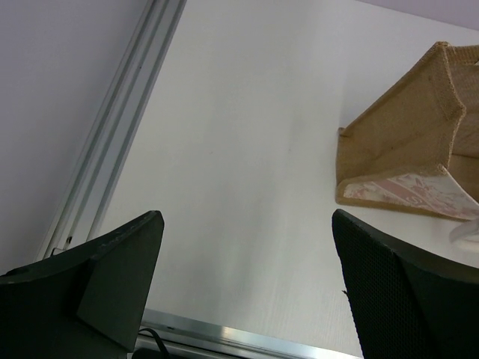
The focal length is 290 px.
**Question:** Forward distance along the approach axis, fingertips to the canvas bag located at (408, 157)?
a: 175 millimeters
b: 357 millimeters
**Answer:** a

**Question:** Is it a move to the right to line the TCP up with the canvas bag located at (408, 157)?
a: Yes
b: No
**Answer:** a

